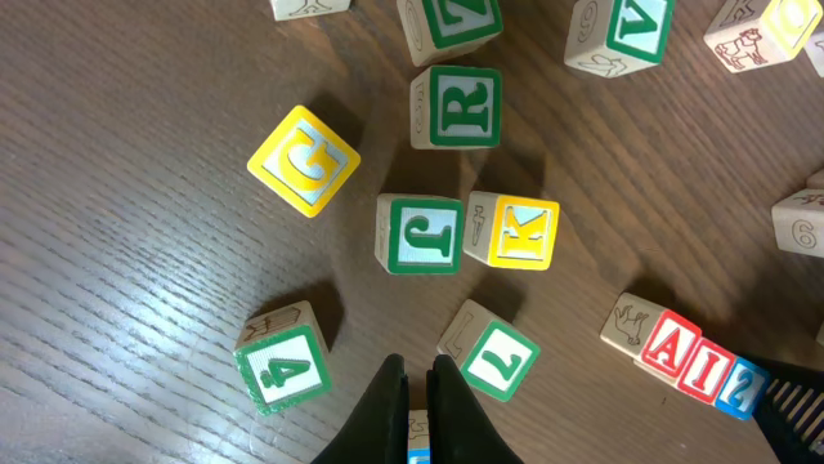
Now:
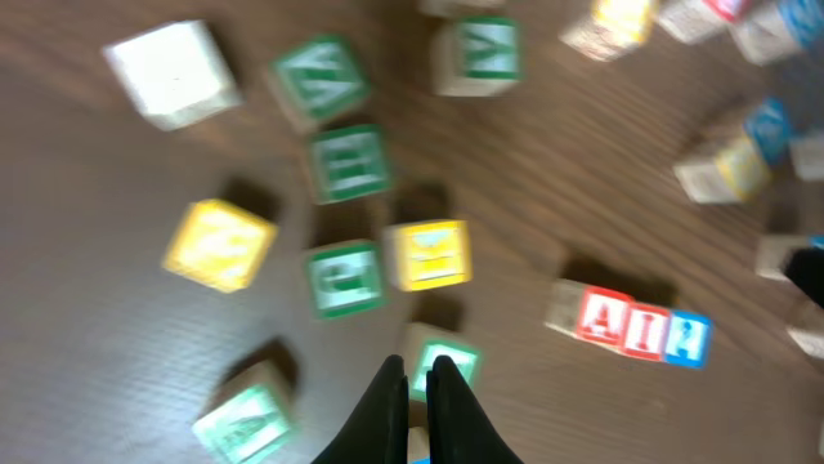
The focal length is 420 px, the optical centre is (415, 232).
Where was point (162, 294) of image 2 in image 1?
[219, 200]
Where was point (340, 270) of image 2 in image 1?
[421, 223]
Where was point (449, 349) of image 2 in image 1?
[508, 338]
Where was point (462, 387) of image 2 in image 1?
on the gripper
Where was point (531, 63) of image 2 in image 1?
[666, 55]
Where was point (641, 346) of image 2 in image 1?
[698, 384]
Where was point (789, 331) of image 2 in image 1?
out of view
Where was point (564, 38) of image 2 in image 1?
[708, 37]
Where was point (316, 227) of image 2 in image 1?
[398, 170]
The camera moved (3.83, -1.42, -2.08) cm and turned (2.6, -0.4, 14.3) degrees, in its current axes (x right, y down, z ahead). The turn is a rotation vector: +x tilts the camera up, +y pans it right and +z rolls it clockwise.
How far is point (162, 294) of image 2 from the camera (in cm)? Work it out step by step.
In image 1: (219, 200)
Lens distortion: small
Corrected for the turn = (219, 200) rotated by (-2.6, 0.4, -14.3) degrees = (223, 268)
Parallax in x = 223 - 162 = 61 px
Pixels from centre = 223 - 415 = -192 px
Depth = (focal length × move right - pixels from centre × move ahead) / parallax = (420 × 3.83 - (-192) × (-2.08)) / 61 = (1608.6 - 399.36) / 61 = 1209.24 / 61 = 19.8 cm
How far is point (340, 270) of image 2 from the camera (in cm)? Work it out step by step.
In image 1: (421, 223)
Lens distortion: small
Corrected for the turn = (421, 223) rotated by (-2.6, 0.4, -14.3) degrees = (424, 240)
Parallax in x = 424 - 340 = 84 px
Pixels from centre = 424 - 415 = 9 px
Depth = (focal length × move right - pixels from centre × move ahead) / parallax = (420 × 3.83 - 9 × (-2.08)) / 84 = (1608.6 - (-18.72)) / 84 = 1627.32 / 84 = 19.4 cm
